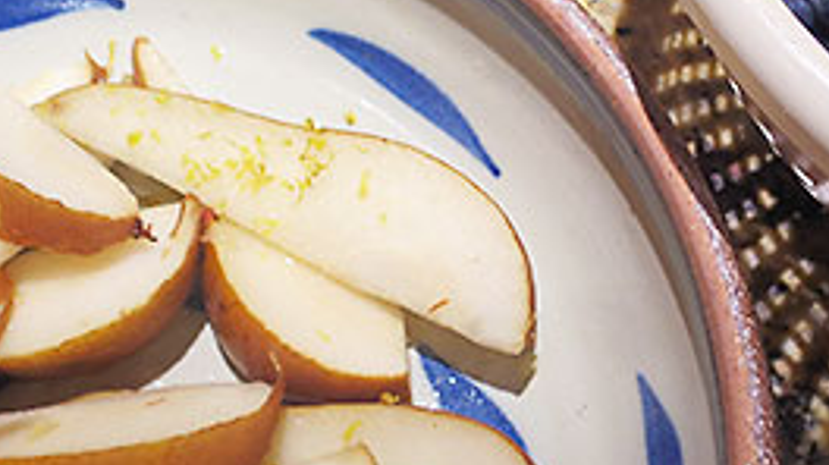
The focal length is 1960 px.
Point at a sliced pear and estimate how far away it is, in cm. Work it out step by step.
Pixel: (331, 205)
Edges: (67, 92), (532, 293)
Apparent span = √((532 − 67)² + (293 − 92)²) = 507 px
True span ≈ 9.0 cm
Distance = focal length × true span / apparent span = 1960 × 9.0 / 507 = 34.8 cm
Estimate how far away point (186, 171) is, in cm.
34.9
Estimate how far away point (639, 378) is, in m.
0.34
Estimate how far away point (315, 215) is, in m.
0.35
